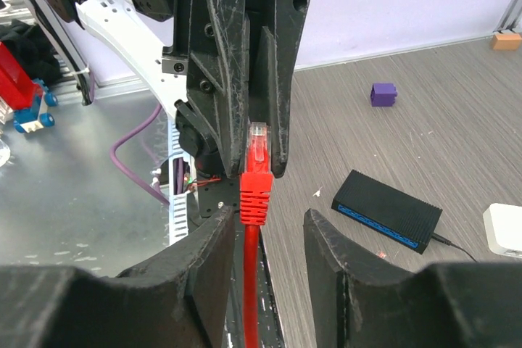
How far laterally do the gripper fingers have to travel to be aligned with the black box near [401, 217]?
7.1 in right

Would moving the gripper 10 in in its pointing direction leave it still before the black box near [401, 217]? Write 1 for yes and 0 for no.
0

